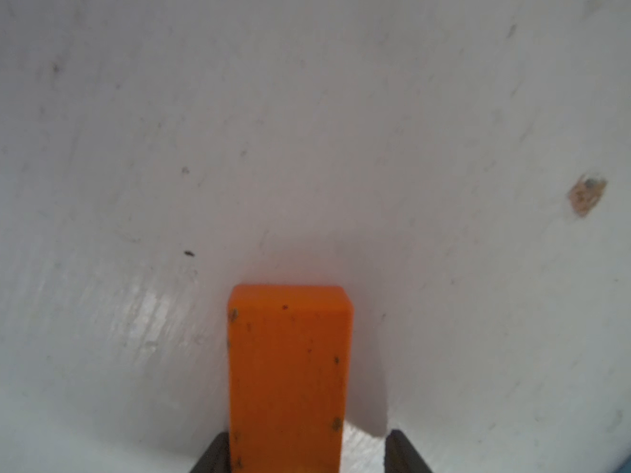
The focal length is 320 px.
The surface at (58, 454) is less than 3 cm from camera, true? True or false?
false
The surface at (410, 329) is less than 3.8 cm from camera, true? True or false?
false
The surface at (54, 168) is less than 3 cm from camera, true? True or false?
false
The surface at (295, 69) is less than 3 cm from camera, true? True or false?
false
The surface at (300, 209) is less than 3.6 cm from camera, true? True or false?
false
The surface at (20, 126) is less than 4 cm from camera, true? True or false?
false
